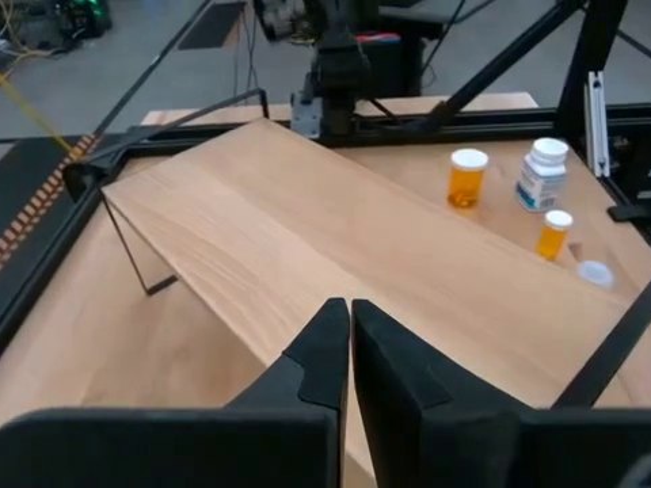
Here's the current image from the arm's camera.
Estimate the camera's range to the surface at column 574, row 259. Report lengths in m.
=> 0.515 metres
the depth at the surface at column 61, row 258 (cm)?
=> 54.9 centimetres
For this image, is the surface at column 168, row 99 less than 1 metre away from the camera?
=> no
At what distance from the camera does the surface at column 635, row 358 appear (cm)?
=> 41.7 centimetres
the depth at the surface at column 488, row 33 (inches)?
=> 137.7 inches
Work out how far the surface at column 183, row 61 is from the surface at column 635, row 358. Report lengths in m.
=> 3.676 metres
